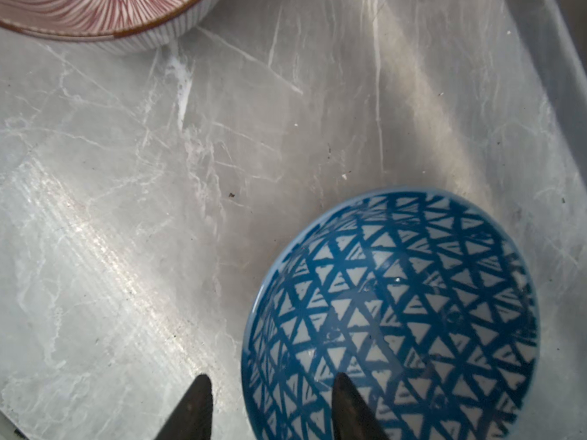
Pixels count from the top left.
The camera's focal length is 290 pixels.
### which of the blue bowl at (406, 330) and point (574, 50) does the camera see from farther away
Point (574, 50) is further.

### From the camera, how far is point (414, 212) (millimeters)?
Roughly 128 millimeters from the viewpoint.

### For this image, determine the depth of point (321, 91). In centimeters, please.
It's roughly 15.6 centimeters from the lens.

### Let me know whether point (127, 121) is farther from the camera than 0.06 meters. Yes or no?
yes

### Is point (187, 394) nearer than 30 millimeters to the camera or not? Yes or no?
no

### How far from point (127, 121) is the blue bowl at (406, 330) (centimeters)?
They're about 16.7 centimeters apart.

